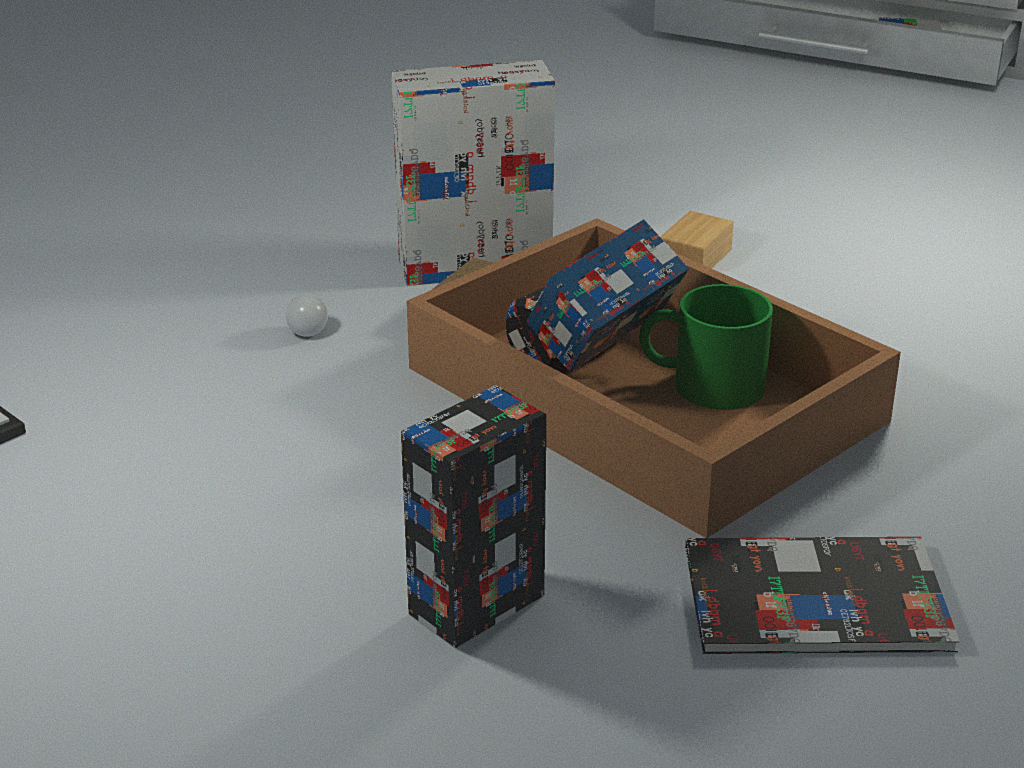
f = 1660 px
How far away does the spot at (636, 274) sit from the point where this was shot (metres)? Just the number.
1.51

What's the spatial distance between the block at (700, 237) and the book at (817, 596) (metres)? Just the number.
0.58

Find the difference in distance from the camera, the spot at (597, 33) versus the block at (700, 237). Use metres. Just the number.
0.65

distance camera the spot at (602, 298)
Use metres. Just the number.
1.49

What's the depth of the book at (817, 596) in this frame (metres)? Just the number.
1.30

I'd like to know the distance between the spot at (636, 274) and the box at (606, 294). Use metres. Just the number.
0.04

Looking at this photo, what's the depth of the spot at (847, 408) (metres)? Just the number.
1.47

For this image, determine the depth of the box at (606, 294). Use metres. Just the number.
1.49

